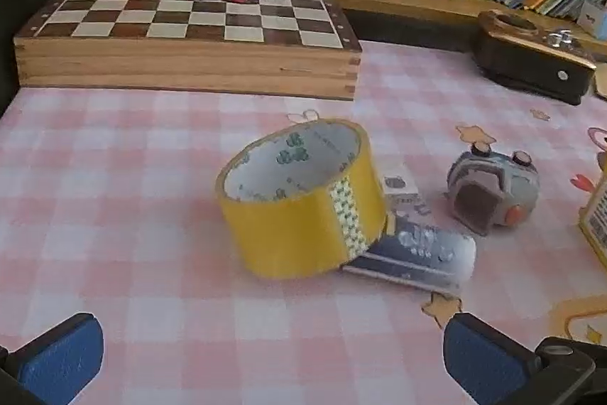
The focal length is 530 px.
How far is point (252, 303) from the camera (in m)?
0.263
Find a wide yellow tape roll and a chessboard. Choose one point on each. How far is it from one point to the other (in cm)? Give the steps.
Wide yellow tape roll: at (299, 217), depth ≈ 23.9 cm
Chessboard: at (91, 38), depth ≈ 39.1 cm
Difference across the image ≈ 20.4 cm
Depth difference = 39.1 − 23.9 = 15.2 cm
Total distance = √(difference across the image² + depth difference²) = √(20.4² + 15.2²) = 25.4 cm
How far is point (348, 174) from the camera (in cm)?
24.0
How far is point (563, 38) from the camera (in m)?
0.499
